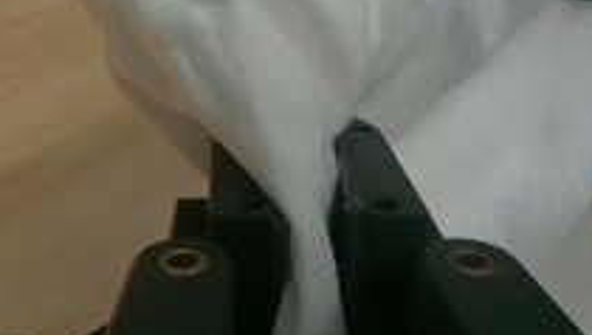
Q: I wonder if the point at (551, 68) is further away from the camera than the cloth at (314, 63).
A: yes
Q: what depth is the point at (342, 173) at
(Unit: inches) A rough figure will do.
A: about 4 inches
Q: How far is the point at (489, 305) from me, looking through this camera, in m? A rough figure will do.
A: about 0.07 metres
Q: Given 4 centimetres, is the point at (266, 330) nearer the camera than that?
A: no
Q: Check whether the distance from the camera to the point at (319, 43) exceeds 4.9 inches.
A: no
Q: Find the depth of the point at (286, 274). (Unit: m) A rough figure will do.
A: about 0.08 metres
